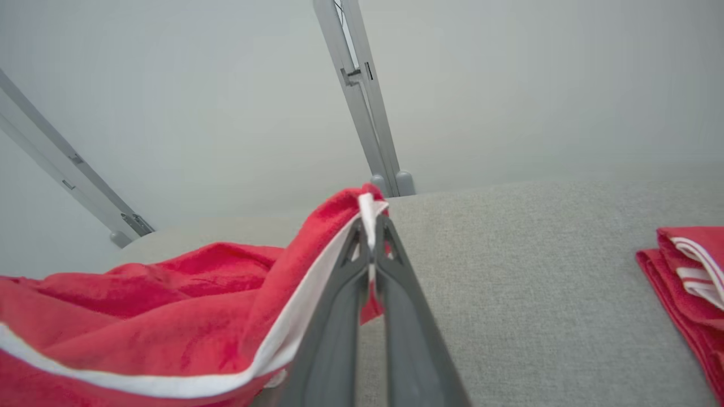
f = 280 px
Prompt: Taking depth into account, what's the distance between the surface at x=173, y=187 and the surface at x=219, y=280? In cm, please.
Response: 86.5 cm

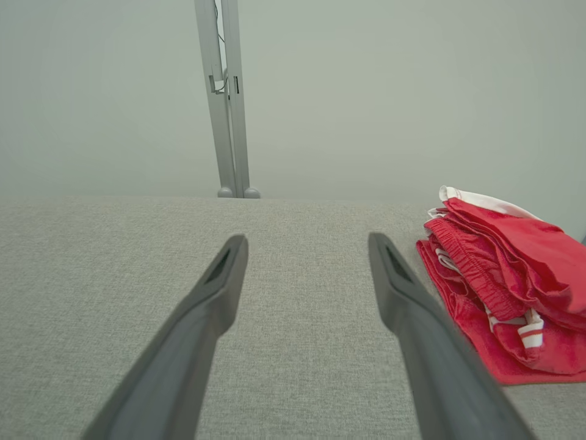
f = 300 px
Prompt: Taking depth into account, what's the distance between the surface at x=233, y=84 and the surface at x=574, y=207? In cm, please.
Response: 89.5 cm

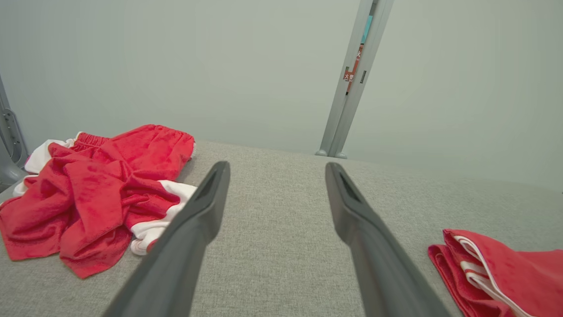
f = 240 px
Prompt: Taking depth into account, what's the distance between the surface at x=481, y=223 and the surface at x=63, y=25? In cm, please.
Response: 98.9 cm

